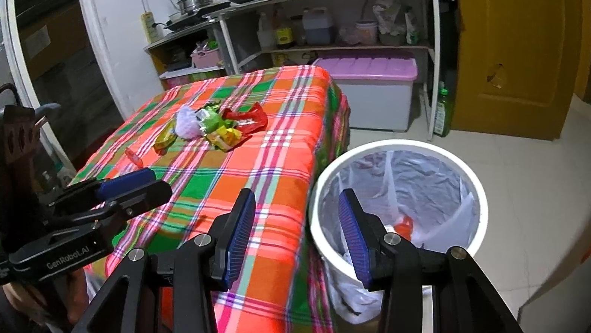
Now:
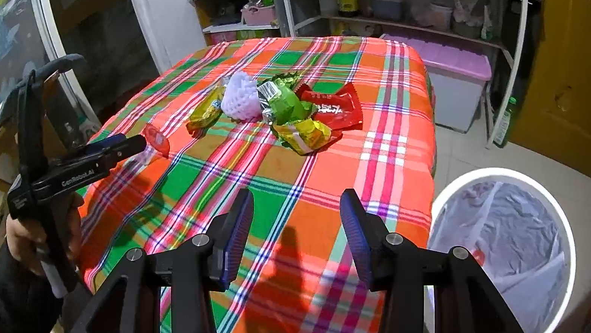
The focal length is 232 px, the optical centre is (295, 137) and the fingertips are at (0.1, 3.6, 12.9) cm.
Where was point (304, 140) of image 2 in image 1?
[223, 140]
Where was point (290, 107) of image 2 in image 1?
[216, 123]
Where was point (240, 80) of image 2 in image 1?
[185, 111]
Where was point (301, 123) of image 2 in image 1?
[219, 129]
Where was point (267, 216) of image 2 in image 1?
[203, 187]
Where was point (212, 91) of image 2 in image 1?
[169, 123]
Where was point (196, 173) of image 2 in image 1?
[162, 174]
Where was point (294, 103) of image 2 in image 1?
[218, 120]
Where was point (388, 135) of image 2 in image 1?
[281, 130]
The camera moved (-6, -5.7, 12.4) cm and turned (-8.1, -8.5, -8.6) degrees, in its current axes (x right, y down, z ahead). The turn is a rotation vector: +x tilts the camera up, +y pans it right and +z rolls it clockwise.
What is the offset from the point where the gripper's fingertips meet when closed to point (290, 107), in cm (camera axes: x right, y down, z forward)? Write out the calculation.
Same point in image 1: (216, 123)
Lens distortion: too large to triangulate
Depth ≈ 23.9 cm
Right of the camera = (x - centre x) * depth / focal length = (290 - 295) * 23.9 / 232 = -0.5 cm
Down from the camera = (y - centre y) * depth / focal length = (107 - 137) * 23.9 / 232 = -3.1 cm
Offset = (right, down, depth) - fingertips = (-0.5, -3.1, 23.9) - (0.1, 3.6, 12.9) = (-0.6, -6.7, 11.0) cm
Between the fingers? no
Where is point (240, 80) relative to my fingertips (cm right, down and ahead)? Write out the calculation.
Same point in image 1: (185, 111)
Lens distortion: too large to triangulate
Depth ≈ 27.5 cm
Right of the camera ≈ -6.8 cm
Down from the camera ≈ -7.1 cm
Offset = (right, down, depth) - fingertips = (-6.8, -7.1, 27.5) - (0.1, 3.6, 12.9) = (-6.9, -10.7, 14.6) cm
Between the fingers? no
